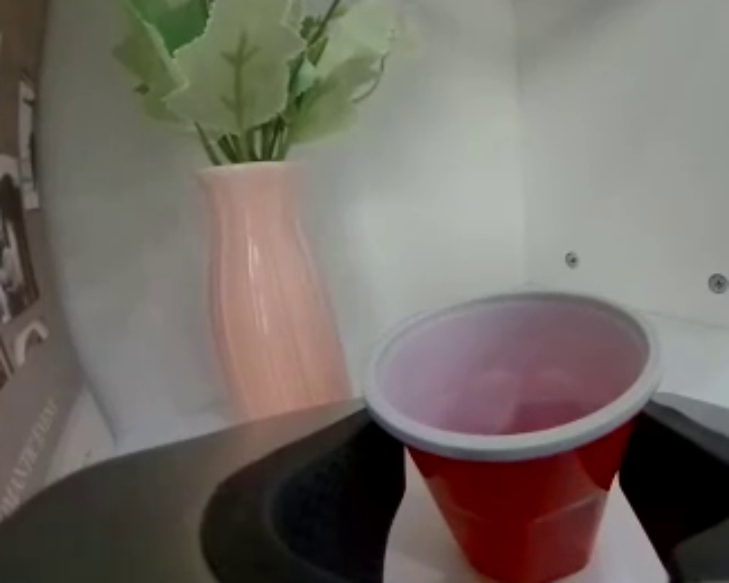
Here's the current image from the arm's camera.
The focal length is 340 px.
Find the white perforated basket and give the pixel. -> Not found.
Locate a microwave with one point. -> No microwave in this image.
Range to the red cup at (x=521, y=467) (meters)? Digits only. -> 0.055
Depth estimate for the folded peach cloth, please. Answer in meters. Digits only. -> No folded peach cloth in view.
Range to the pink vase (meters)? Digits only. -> 0.143
